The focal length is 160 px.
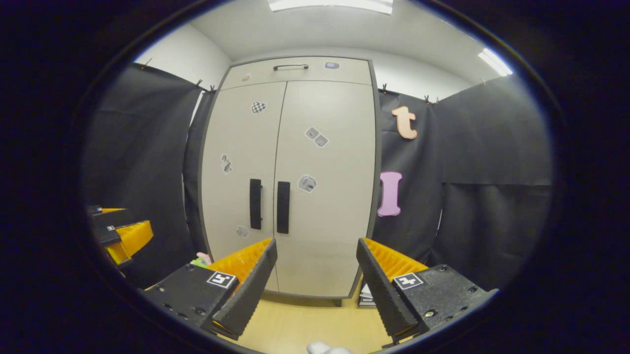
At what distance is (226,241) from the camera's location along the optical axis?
1.352ft

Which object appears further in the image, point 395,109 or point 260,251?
point 395,109

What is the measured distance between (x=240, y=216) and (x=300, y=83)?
0.47 metres

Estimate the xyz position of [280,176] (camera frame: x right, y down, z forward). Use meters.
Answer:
(-0.090, -0.012, 0.391)

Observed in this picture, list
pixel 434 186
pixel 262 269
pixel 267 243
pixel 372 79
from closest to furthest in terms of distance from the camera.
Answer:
1. pixel 262 269
2. pixel 267 243
3. pixel 372 79
4. pixel 434 186

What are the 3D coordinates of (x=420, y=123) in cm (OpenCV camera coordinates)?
(77.8, -48.8, 90.7)

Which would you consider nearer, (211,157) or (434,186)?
(211,157)

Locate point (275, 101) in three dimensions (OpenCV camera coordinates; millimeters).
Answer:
(-114, -256, 384)

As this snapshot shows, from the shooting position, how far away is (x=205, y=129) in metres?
0.39

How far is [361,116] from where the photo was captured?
374 millimetres

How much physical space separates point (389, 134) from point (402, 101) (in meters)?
0.39

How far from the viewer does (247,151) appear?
15.31 inches

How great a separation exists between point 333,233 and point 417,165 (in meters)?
0.87

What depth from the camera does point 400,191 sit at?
2.994 feet

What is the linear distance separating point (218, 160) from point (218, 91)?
0.961 feet

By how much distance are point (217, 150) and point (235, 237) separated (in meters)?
0.30

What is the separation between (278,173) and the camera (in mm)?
390

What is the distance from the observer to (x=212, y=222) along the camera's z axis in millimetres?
407

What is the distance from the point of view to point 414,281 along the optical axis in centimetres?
5.9

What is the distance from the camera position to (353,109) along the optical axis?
37.5 cm

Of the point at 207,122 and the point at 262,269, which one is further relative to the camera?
the point at 207,122

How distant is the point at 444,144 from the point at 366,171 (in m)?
0.99

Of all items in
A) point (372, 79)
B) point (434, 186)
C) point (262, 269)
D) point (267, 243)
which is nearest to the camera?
point (262, 269)
